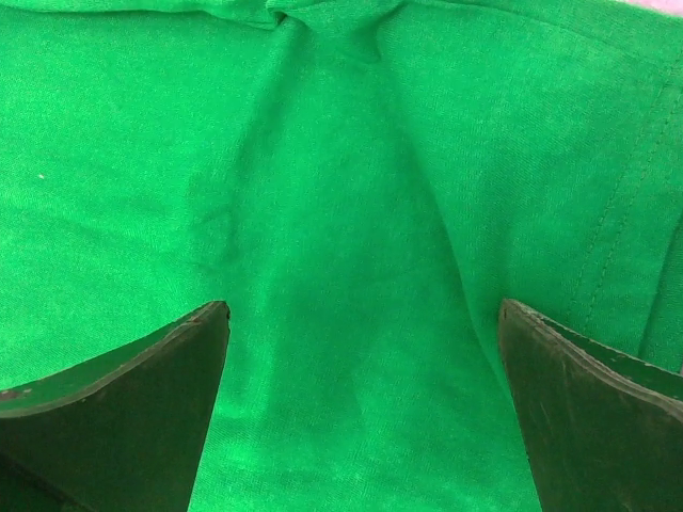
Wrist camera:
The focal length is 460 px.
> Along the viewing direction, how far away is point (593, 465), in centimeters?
8.4 cm
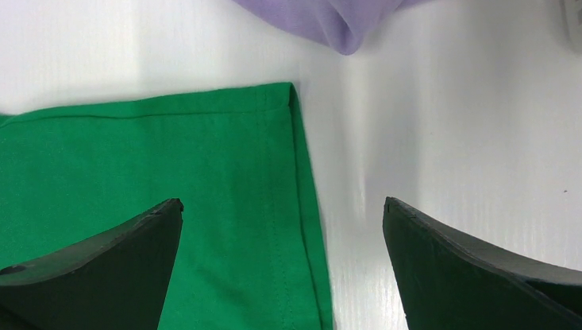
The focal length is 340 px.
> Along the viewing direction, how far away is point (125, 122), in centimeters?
19.5 cm
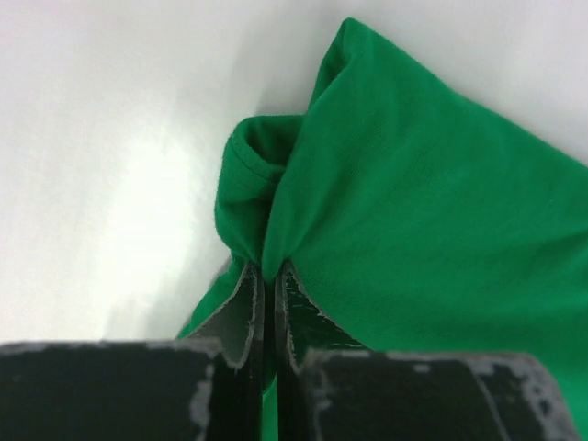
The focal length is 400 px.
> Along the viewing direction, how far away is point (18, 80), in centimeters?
14.4 cm
